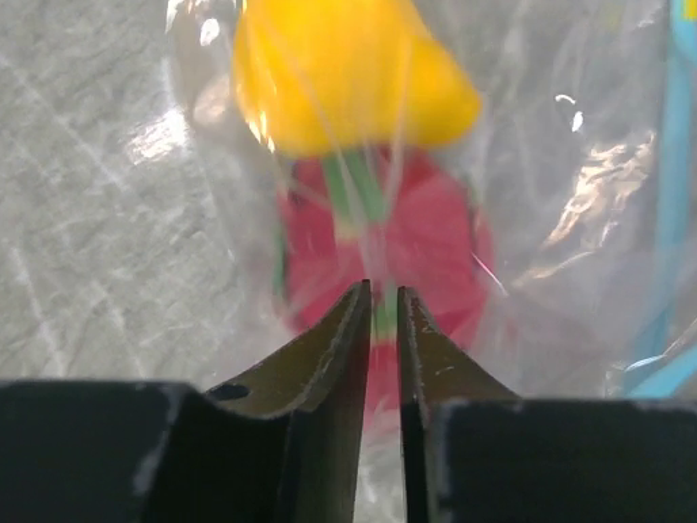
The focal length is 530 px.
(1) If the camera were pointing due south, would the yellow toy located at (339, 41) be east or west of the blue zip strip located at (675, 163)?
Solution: east
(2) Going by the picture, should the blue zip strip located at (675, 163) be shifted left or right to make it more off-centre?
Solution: right
